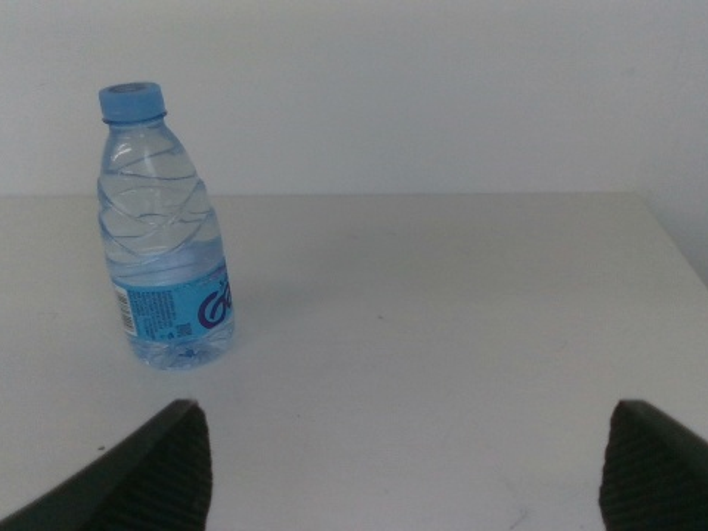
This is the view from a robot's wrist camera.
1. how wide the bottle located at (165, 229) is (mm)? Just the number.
62
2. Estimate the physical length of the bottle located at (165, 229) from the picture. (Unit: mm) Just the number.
165
